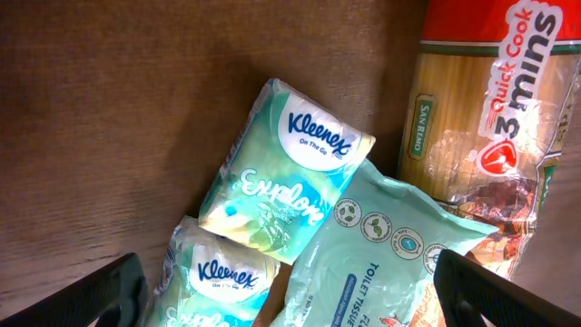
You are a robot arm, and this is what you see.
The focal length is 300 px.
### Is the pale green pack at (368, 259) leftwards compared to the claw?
No.

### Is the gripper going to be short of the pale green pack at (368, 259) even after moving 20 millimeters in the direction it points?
Yes.

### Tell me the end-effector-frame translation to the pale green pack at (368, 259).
Right: 38 millimeters, down: 33 millimeters and forward: 38 millimeters.

